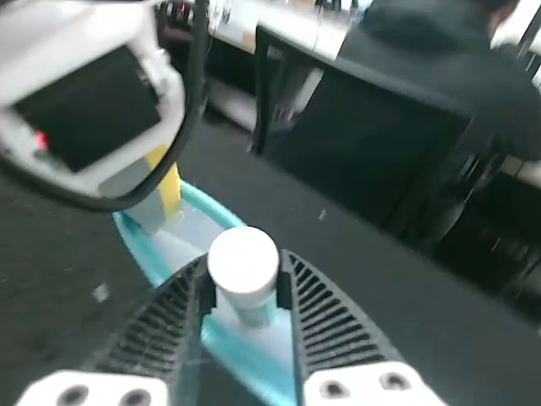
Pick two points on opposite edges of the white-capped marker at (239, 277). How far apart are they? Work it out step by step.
Physical span ≈ 2.0 cm
Edges: (210, 277), (276, 277)
Span in the image = 276 − 210 = 66 px
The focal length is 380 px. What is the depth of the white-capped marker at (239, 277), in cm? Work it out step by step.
Distance from the camera = focal length × physical span ÷ span in the image = 380 × 2.0 ÷ 66 = 11.5 cm
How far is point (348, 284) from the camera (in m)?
0.345
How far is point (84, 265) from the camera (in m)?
0.275
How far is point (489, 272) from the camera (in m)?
1.239
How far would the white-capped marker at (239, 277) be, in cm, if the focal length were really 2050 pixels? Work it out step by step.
Distance from the camera = focal length × physical span ÷ span in the image = 2050 × 2.0 ÷ 66 = 62.1 cm
